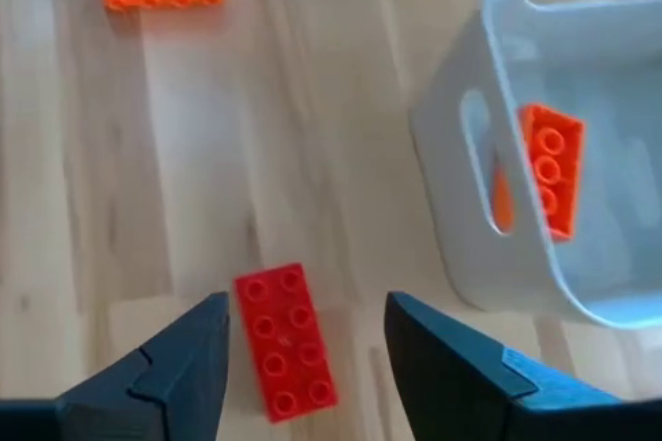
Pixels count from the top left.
- the red studded brick at pixel <287, 340> in-plane TCP correction (centimetres; positive means right and up): -0.3, -5.5
- end effector to the red studded brick at pixel <287, 340> axial (centimetres): 6.7
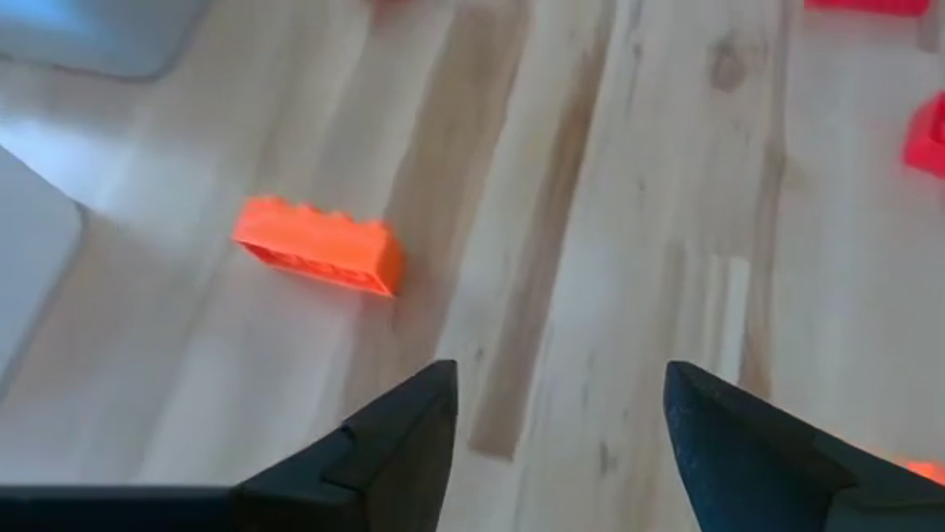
- the orange block at pixel <316, 245> in-plane TCP correction (centimetres; use signs: + is right and up): -9.5, 0.2
- end effector to the orange block at pixel <316, 245> axial (centimetres): 11.2
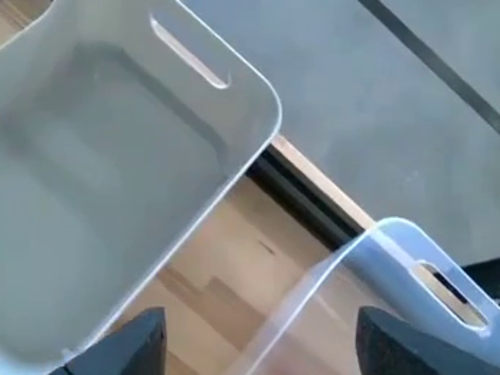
- end effector to the grey bin at pixel <26, 202> axial (centimetres): 17.1
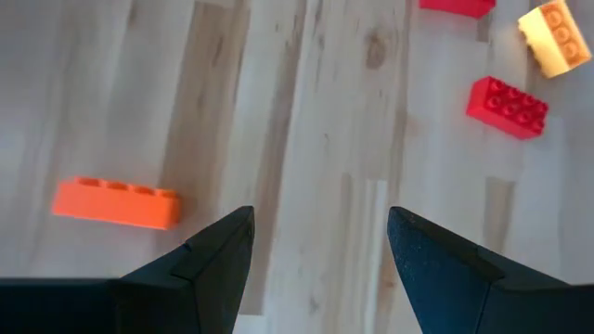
- end effector to the orange block at pixel <117, 201> axial (centimetres): 6.6
